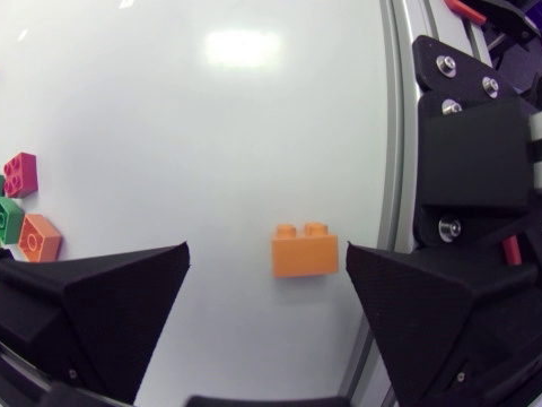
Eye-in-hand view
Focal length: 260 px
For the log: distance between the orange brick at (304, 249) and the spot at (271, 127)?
About 3.0 inches.
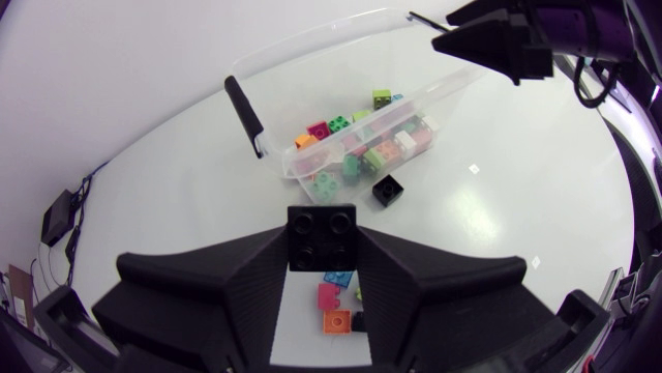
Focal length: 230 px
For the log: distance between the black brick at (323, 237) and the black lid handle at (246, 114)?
About 5.3 inches.
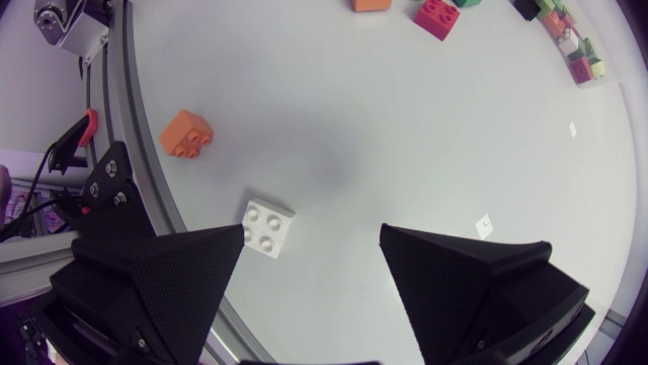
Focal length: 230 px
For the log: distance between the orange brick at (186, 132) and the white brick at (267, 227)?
About 3.5 inches.
